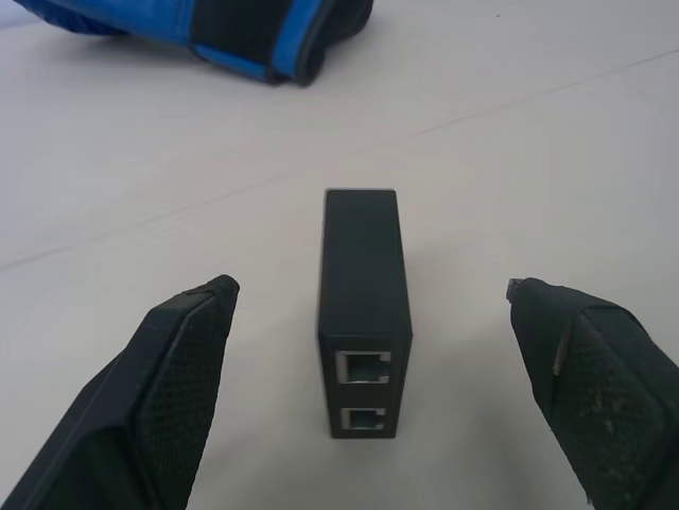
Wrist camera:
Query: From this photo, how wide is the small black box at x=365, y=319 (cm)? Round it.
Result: About 2 centimeters
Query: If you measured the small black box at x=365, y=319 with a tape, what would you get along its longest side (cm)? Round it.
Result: About 7 centimeters
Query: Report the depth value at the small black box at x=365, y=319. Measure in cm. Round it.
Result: About 9 centimeters
